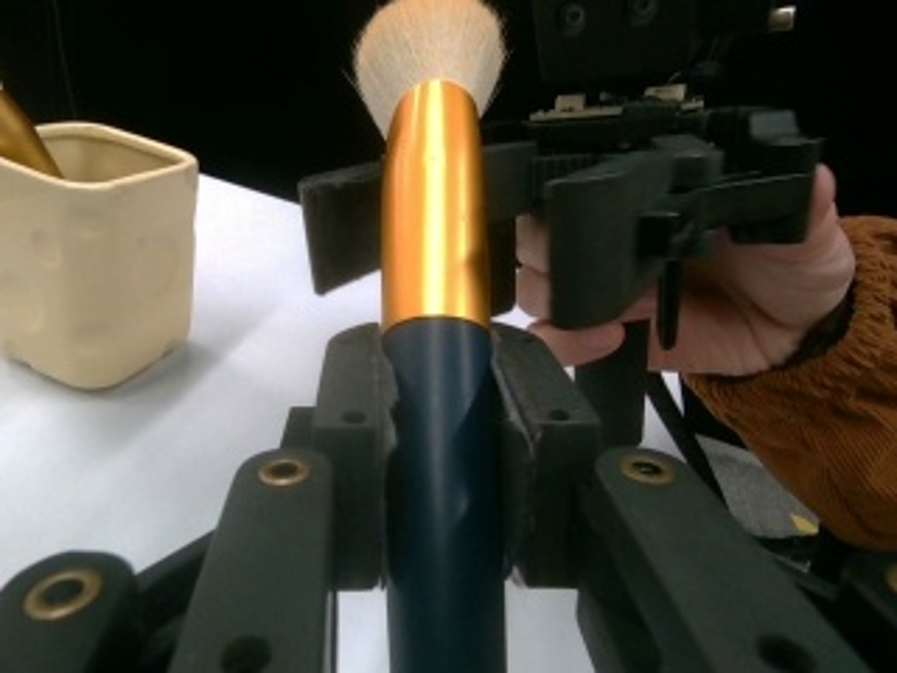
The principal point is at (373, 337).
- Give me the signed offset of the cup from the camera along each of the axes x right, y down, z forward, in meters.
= (-0.122, -0.042, 0.254)
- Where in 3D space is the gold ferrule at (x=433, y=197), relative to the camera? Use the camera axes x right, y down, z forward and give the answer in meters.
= (0.009, -0.021, 0.092)
